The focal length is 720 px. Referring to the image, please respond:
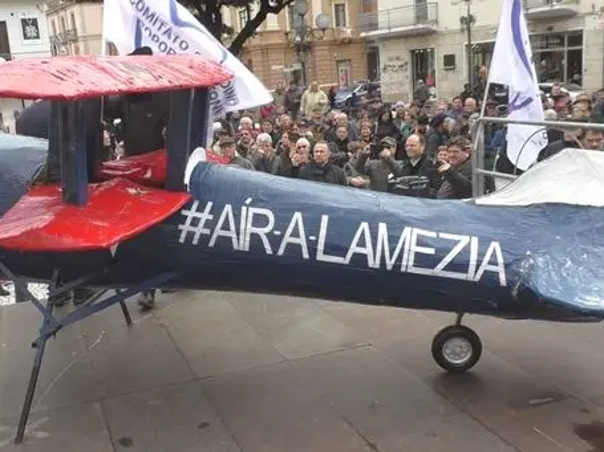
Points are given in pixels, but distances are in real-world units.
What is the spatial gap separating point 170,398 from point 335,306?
2039 millimetres

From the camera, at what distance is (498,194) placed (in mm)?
4727

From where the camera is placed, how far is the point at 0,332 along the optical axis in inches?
244

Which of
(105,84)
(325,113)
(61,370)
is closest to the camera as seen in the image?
(105,84)

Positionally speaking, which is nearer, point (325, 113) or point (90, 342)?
point (90, 342)

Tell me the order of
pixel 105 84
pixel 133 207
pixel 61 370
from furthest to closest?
pixel 61 370, pixel 133 207, pixel 105 84

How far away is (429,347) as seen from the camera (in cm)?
544

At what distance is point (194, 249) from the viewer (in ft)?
14.5

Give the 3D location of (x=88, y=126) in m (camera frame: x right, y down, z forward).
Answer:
(-1.34, -0.63, 4.42)

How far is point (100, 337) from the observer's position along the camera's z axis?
237 inches

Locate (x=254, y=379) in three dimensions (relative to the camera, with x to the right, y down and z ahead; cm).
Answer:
(-34, 109, 504)

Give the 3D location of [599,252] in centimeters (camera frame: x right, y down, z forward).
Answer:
(172, 15, 431)

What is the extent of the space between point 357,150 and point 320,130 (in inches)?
98.0

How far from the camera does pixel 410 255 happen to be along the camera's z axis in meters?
4.32

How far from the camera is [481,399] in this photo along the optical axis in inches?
181

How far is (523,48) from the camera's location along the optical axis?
24.4ft

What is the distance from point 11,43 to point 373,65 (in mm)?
26338

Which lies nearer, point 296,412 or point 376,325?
point 296,412

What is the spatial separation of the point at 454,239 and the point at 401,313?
1912mm

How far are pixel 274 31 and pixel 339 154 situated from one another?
1779 inches

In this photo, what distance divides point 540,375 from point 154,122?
10.1 ft

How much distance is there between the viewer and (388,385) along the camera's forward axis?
4.87 metres

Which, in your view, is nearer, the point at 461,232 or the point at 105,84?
the point at 105,84
